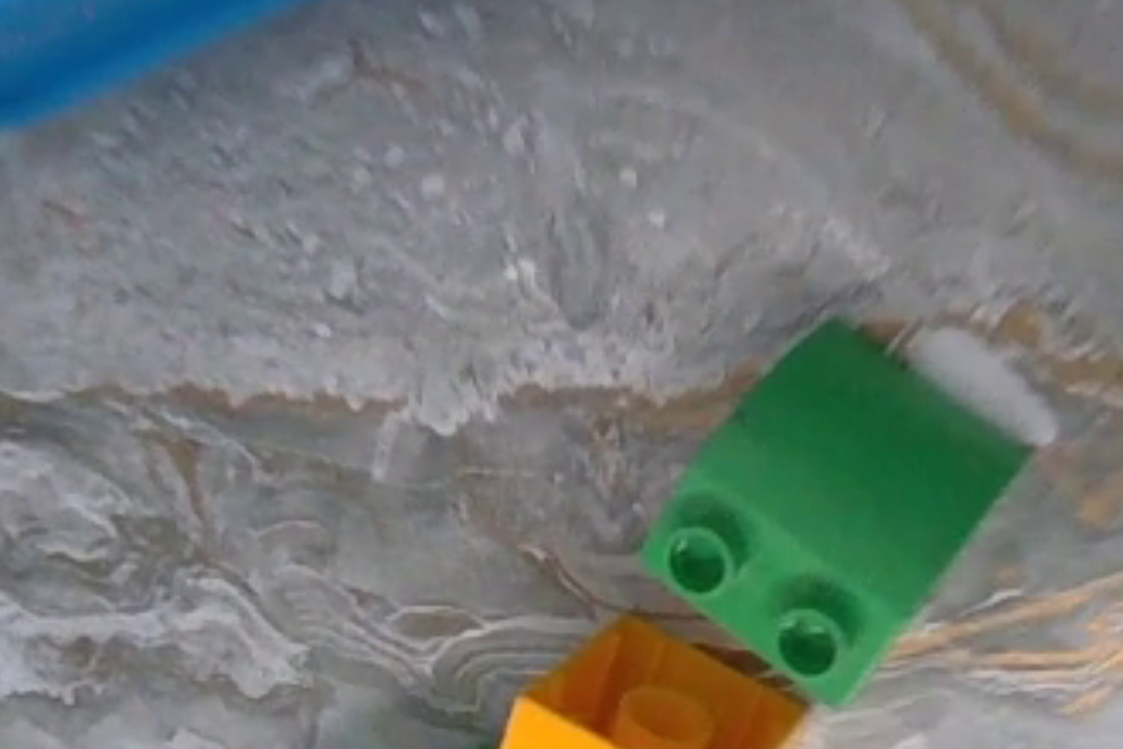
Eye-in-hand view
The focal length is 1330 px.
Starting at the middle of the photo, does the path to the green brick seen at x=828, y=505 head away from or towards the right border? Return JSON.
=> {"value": "towards"}
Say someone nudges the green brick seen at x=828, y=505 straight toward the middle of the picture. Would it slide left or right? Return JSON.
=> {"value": "left"}
